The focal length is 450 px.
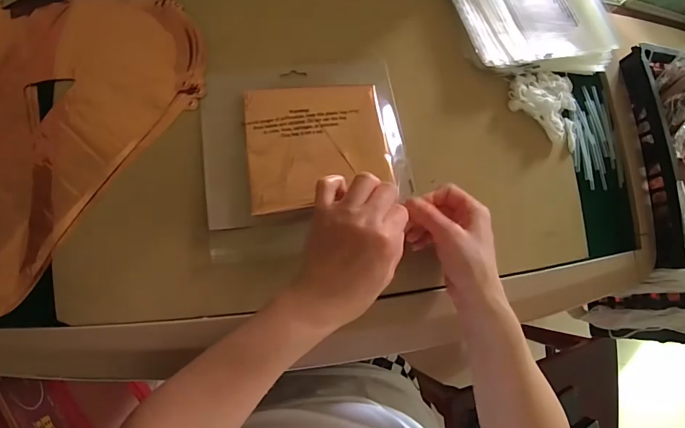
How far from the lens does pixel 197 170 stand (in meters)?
0.407

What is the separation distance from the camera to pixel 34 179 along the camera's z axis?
0.375m

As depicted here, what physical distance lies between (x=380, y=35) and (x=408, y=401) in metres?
0.434

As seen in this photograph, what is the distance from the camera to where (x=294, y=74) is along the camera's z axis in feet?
1.458

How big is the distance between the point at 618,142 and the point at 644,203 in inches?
3.67

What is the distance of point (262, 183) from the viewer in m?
0.405

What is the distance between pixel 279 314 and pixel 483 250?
0.180 m

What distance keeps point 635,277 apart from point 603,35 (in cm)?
34.1

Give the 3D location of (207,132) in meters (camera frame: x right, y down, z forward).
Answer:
(-0.131, -0.080, 0.414)

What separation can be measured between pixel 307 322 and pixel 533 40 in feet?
1.401

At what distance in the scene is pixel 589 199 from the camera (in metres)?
0.505

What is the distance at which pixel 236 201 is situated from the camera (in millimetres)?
406

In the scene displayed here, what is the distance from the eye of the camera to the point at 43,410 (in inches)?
21.45

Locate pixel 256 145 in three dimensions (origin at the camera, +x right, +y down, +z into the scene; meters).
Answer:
(-0.082, -0.065, 0.414)

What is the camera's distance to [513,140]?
484mm

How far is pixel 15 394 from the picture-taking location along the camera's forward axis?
19.25 inches

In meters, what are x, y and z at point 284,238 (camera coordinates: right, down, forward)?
(-0.053, 0.022, 0.404)

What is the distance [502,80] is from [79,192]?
1.581 ft
